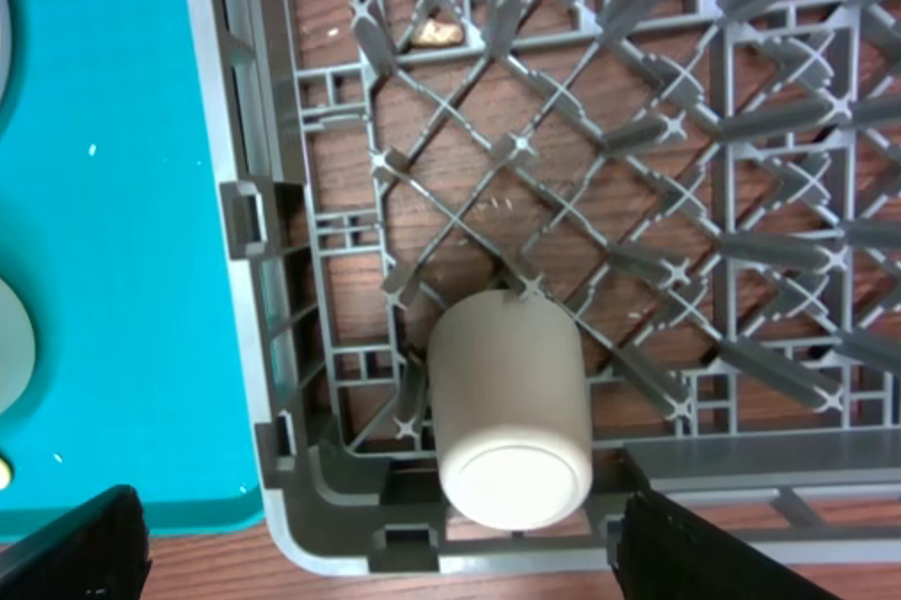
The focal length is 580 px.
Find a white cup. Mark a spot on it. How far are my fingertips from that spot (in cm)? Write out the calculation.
Where the fingertips would meet: pixel (378, 519), depth: about 9.5 cm
White cup: pixel (509, 418), depth: about 20.8 cm
Ahead = object depth - fingertip depth = 20.8 - 9.5 = 11.3 cm
Right of the fingertips: about 4.7 cm
Down from the fingertips: about 0.5 cm
Distance = sqrt(ahead^2 + right^2 + down^2) = sqrt(11.3^2 + 4.7^2 + 0.5^2) = 12.2 cm
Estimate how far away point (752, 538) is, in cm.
21.6
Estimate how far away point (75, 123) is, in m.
0.318
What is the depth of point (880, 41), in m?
0.253
